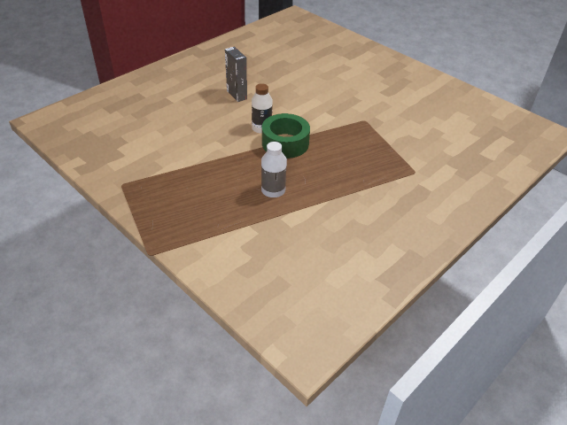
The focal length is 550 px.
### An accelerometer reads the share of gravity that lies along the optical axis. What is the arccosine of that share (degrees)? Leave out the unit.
46

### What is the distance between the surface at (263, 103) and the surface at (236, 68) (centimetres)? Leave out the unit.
15.3

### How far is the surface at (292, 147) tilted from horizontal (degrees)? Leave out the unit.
90

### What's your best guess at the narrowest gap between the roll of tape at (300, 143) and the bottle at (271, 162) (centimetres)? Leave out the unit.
8.4

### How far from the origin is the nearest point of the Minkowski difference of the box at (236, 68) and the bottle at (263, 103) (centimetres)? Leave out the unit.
10.3

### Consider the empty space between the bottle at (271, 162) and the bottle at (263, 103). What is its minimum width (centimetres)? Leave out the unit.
18.2

